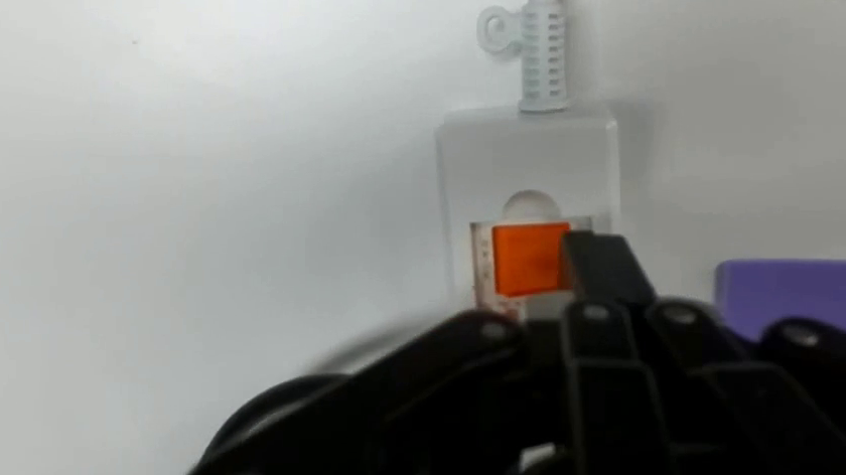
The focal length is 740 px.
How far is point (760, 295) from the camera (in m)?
0.238
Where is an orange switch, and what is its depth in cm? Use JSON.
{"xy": [525, 244], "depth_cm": 20.0}
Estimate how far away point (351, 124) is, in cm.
23.4
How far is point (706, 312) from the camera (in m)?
0.131
